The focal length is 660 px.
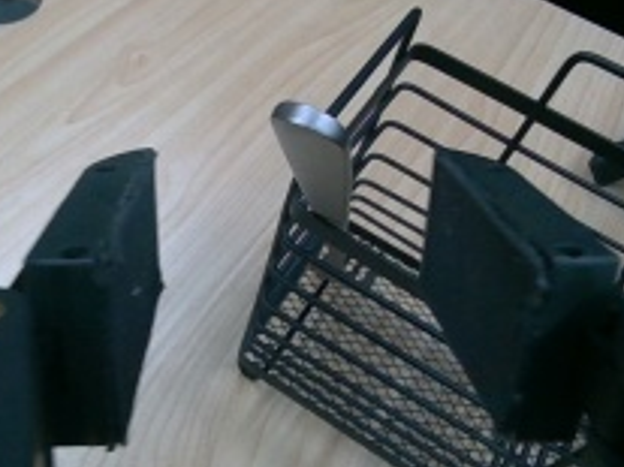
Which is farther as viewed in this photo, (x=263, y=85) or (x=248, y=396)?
(x=263, y=85)

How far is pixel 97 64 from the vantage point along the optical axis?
0.356 m

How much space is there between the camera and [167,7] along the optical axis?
394mm

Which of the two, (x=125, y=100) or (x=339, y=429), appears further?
(x=125, y=100)

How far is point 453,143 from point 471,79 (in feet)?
0.584

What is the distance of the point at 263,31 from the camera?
0.399m

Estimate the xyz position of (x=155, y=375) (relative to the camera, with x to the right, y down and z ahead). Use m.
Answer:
(-0.065, 0.058, 0.265)

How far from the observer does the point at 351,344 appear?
0.291 m

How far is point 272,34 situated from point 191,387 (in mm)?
229

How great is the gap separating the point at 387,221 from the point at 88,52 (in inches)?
7.53

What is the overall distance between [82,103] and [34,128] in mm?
29

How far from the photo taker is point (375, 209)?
13.52 inches

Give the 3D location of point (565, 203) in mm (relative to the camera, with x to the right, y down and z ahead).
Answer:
(140, -17, 377)

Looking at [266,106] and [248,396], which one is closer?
[248,396]

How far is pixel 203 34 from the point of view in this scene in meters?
0.386

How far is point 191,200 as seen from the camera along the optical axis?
12.48 inches

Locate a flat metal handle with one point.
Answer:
(315, 161)

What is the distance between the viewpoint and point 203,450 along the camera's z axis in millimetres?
252
